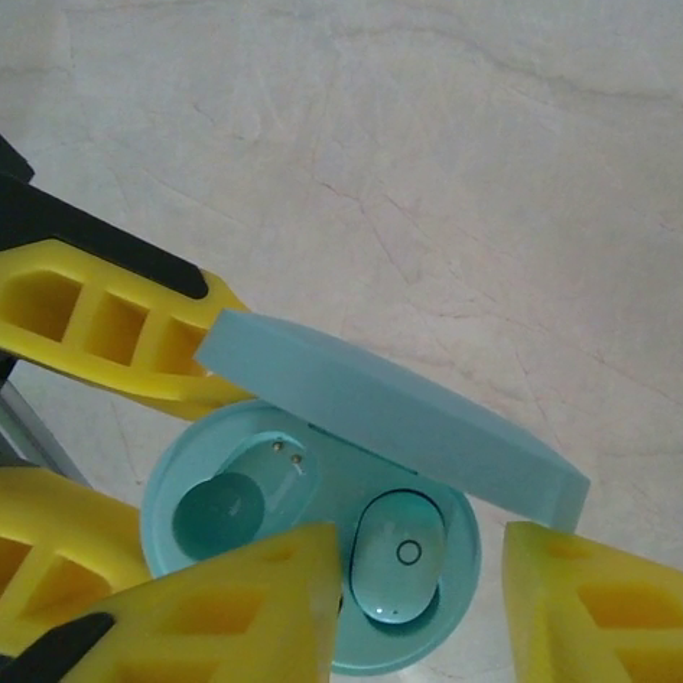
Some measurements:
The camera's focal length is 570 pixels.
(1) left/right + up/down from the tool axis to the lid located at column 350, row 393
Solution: 0.8 centimetres to the left / 3.8 centimetres up.
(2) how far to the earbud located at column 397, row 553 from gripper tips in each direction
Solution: 0.3 centimetres to the left / 0.1 centimetres down / 0.1 centimetres forward.
